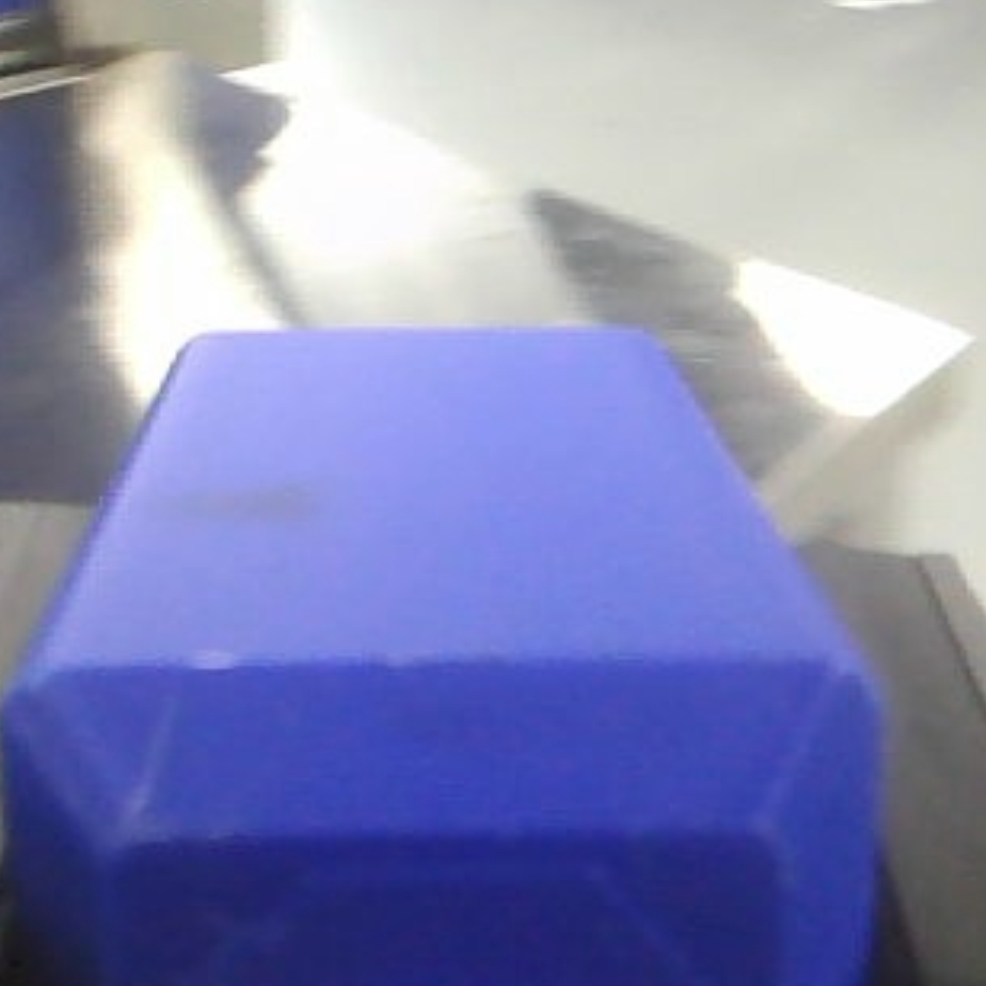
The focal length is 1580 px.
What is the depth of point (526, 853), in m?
0.070
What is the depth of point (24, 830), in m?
0.076
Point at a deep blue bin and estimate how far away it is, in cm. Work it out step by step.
Position in the image: (443, 721)
Opposite edges: (1, 733), (878, 733)
Size in pixels = 878 − 1 = 877 px
Real size ≈ 4.1 cm
Distance from the camera = focal length × real size / size in pixels = 1580 × 4.1 / 877 = 7.4 cm
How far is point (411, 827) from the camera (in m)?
0.070
